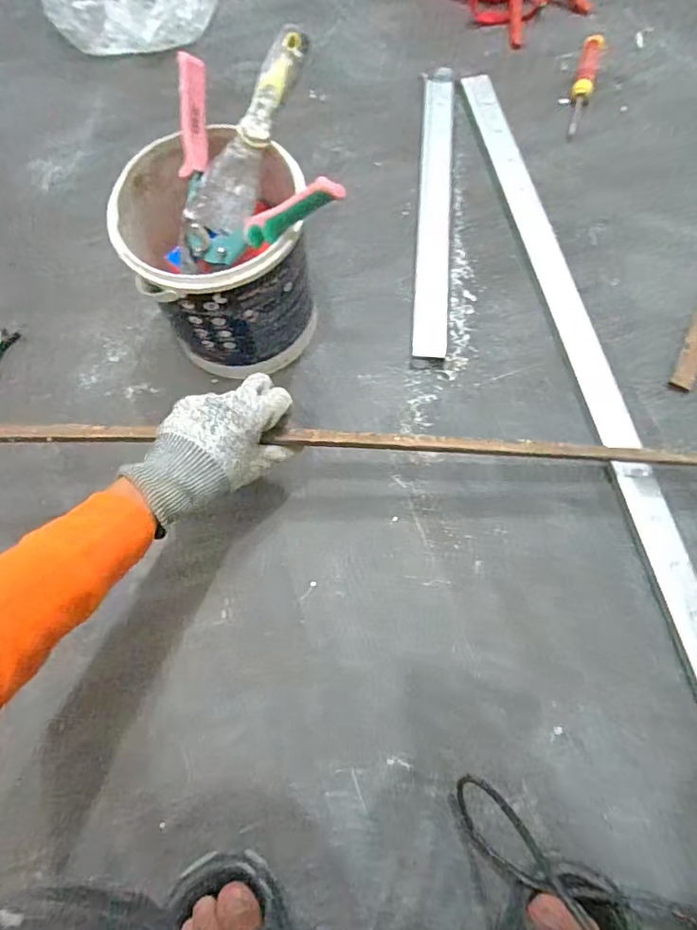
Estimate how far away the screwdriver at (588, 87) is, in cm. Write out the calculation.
Edge pixels: (597, 34), (568, 139)
Actual size across the line of sight: about 15.5 cm
Size in the image = sqrt((597 - 568)^2 + (139 - 34)^2) = 109 px
Focal length: about 530 px
Distance = focal length * actual size / size in the image = 530 * 15.5 / 109 = 75.4 cm
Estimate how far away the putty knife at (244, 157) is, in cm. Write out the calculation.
Edge pixels: (307, 38), (205, 228)
Actual size across the line of sight: about 20.3 cm
Size in the image = sqrt((307 - 205)^2 + (228 - 38)^2) = 216 px
Distance = focal length * actual size / size in the image = 530 * 20.3 / 216 = 49.8 cm
